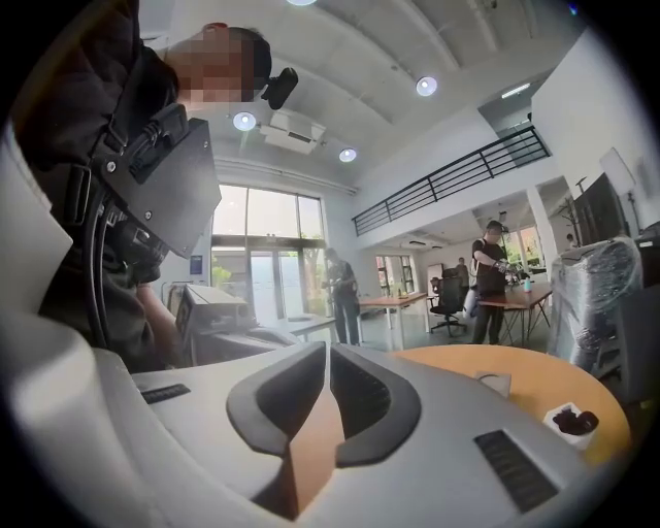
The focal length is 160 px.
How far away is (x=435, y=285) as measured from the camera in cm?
702.6

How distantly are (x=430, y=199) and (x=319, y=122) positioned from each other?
173.47 inches

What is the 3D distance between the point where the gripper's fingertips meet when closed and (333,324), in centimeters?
202.7

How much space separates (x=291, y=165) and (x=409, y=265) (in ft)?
26.106

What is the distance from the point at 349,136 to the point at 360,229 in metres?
3.758

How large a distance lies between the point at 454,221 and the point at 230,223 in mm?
7126

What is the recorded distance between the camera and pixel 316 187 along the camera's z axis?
6.089 metres

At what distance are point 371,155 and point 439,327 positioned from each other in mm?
6609

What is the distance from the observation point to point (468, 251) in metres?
6.244

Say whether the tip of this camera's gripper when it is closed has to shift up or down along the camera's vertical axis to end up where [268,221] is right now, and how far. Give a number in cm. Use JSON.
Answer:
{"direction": "up", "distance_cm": 152.1}

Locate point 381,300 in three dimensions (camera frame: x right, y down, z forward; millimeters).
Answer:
(1122, 803, 3213)

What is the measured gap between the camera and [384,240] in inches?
224.52

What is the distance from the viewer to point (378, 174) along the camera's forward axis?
220.61 inches

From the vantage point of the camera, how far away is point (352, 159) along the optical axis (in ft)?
16.334

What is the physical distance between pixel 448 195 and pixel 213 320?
17.535ft

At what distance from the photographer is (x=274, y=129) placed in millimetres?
3540

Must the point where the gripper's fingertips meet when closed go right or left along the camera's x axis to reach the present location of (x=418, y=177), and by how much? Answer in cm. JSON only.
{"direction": "right", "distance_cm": 292.7}

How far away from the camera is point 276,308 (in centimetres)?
479.4

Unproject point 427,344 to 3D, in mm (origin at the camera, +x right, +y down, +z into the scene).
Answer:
(1745, 1447, 2306)

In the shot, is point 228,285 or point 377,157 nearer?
point 228,285

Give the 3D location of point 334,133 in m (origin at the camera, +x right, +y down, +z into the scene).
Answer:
(0.205, -4.676, 4.647)

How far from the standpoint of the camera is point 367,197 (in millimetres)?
6196

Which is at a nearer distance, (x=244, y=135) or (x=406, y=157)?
(x=244, y=135)

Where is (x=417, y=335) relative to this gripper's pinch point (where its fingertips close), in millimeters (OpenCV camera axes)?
(1870, 1476, 2756)

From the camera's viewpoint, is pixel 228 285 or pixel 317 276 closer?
pixel 228 285
